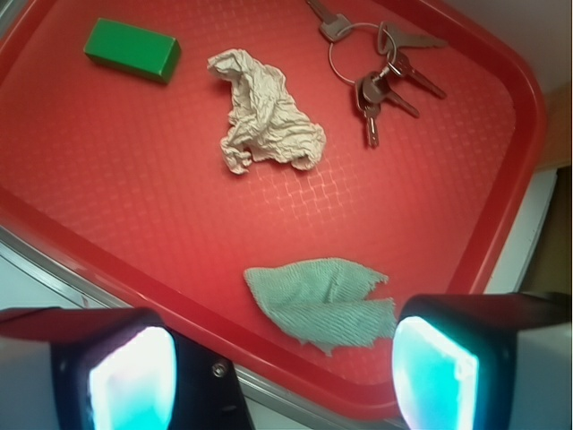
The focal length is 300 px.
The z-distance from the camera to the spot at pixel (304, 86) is 22 centimetres.
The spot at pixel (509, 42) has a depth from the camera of 21 centimetres.
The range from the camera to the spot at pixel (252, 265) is 21 centimetres.
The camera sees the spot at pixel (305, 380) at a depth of 19 centimetres.
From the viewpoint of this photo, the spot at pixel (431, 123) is 22 centimetres away.
